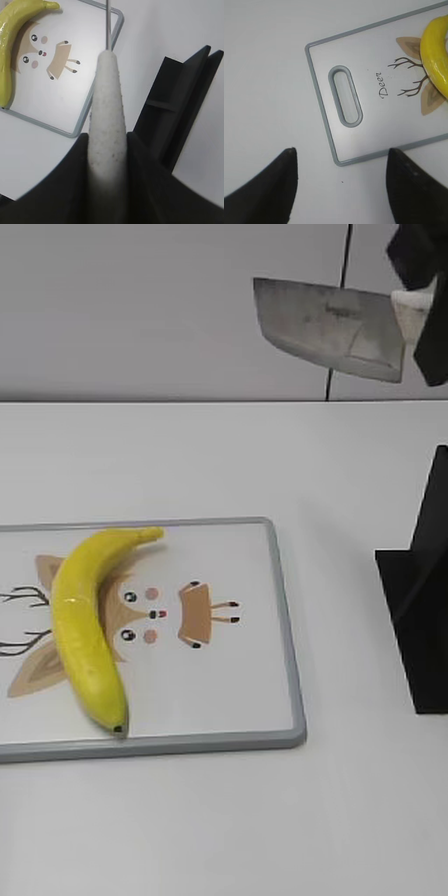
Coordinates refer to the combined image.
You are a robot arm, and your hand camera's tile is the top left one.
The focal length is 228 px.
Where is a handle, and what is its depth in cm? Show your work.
Position in the image: (107, 107)
Opposite edges: (89, 137), (126, 136)
Apparent size = √((126 - 89)² + (137 - 136)²) = 37 px
Real size ≈ 1.7 cm
Depth = focal length × real size / apparent size = 228 × 1.7 / 37 = 10.5 cm
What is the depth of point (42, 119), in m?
0.38
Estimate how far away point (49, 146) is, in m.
0.38
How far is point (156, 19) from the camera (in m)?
0.37
